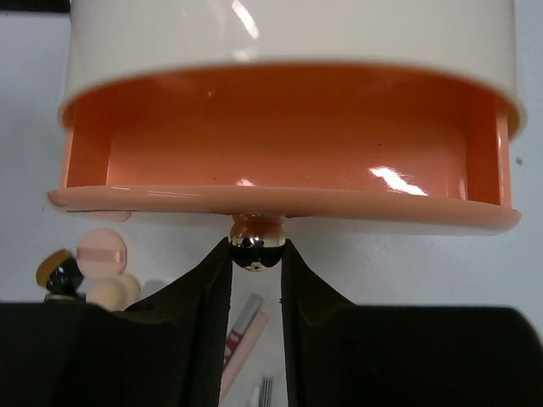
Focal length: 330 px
Query: So how far away from us is the surface at (462, 293) in this picture?
Result: 12.2 inches.
Query: So how far away from us is the surface at (93, 142) in this picture?
Result: 6.2 inches.
Query: Camera-wise, the surface at (88, 83) or the pink sponge near (103, 248), which is closer?
Result: The surface at (88, 83).
Query: does the surface at (408, 111) sit further than 12 inches away from the lens
Result: Nope.
Query: Estimate depth: the surface at (119, 203).
Result: 4.3 inches.
Query: Estimate the camera's range to the surface at (146, 269).
Result: 14.2 inches.
Query: Depth reading at the surface at (356, 244)?
Result: 13.0 inches.
